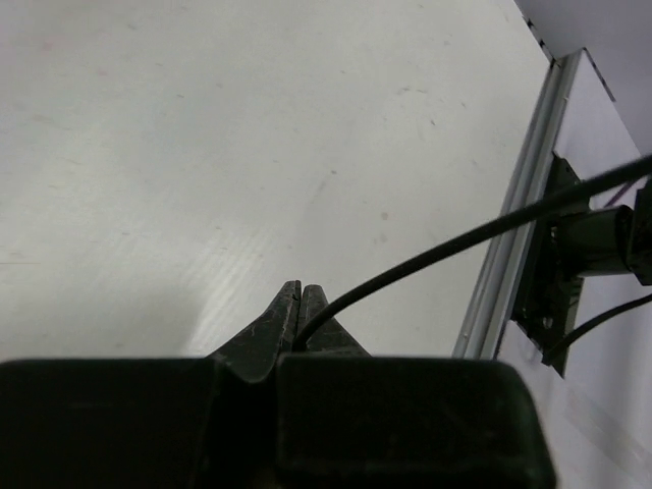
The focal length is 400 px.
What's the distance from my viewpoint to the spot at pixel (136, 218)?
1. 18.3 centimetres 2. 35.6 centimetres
1.
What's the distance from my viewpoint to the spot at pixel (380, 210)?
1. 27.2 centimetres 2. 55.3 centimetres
1.
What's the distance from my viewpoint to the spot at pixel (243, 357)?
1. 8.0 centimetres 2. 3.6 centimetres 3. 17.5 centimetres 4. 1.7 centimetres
1.
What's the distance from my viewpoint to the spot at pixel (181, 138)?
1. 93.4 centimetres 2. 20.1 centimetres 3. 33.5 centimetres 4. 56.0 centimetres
2.
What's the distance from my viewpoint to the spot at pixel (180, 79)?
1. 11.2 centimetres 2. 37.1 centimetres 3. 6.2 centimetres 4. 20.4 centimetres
4.
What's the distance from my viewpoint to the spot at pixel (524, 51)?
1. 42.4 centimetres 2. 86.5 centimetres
1.
